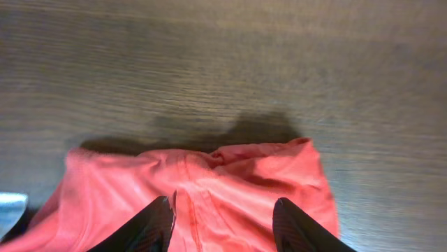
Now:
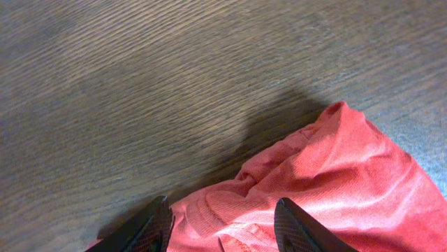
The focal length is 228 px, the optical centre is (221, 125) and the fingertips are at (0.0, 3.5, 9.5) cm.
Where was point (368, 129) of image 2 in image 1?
[316, 165]
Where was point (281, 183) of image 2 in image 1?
[242, 172]
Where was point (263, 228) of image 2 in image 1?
[212, 197]
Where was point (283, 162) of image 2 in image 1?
[250, 159]
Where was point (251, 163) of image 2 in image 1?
[227, 149]
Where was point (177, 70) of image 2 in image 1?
[208, 53]
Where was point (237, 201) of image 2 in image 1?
[207, 169]
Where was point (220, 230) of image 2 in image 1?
[184, 183]
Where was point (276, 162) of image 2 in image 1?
[244, 156]
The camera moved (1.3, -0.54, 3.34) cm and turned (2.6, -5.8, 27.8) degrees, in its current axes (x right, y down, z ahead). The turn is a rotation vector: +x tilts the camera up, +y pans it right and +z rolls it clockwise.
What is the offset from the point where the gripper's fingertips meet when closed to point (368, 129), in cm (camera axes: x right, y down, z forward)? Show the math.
In image 1: (316, 165)
Lens distortion: small
Corrected for the turn = (316, 165) rotated by (-2.6, 5.8, -27.8) degrees = (355, 120)
Shift in x = 355 - 368 = -13 px
Pixels from centre = 355 - 221 = 134 px
Depth = (focal length × move right - pixels from centre × move ahead) / shift = (228 × 1.3 - 134 × 3.34) / (-13) = (296.4 - 447.56) / (-13) = -151.16 / (-13) = 11.6 cm
Right of the camera = (x - centre x) × depth / focal length = (368 - 221) × 11.6 / 228 = 7.5 cm
Down from the camera = (y - centre y) × depth / focal length = (129 - 125) × 11.6 / 228 = 0.2 cm
From the fingertips = (right, down, depth) - fingertips = (7.5, 0.2, 11.6) - (0.0, 3.5, 9.5) = (7.5, -3.3, 2.1) cm
Between the fingers? no
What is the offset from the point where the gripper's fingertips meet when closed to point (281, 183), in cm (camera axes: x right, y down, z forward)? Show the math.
In image 1: (242, 172)
Lens distortion: small
Corrected for the turn = (242, 172) rotated by (-2.6, 5.8, -27.8) degrees = (288, 162)
Shift in y = 162 - 183 = -21 px
Pixels from centre = 162 - 125 = 37 px
Depth = (focal length × move down - pixels from centre × move ahead) / shift = (228 × (-0.54) - 37 × 3.34) / (-21) = (-123.12 - 123.58) / (-21) = -246.7 / (-21) = 11.7 cm
Right of the camera = (x - centre x) × depth / focal length = (281 - 221) × 11.7 / 228 = 3.1 cm
Down from the camera = (y - centre y) × depth / focal length = (183 - 125) × 11.7 / 228 = 3.0 cm
From the fingertips = (right, down, depth) - fingertips = (3.1, 3.0, 11.7) - (0.0, 3.5, 9.5) = (3.1, -0.5, 2.2) cm
Between the fingers? no
